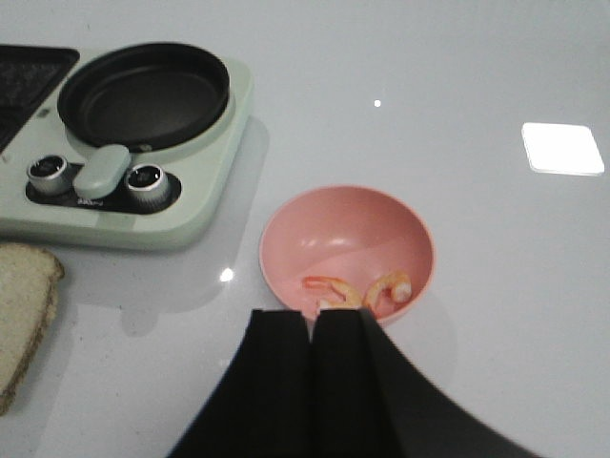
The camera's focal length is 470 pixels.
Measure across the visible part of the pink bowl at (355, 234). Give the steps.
Actual size ≈ 13.1 cm
Edge pixels: (259, 249), (433, 256)
Apparent size = √((433 − 259)² + (256 − 249)²) = 174 px
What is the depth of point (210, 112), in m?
0.441
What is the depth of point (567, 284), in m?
0.393
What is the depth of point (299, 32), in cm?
66.7
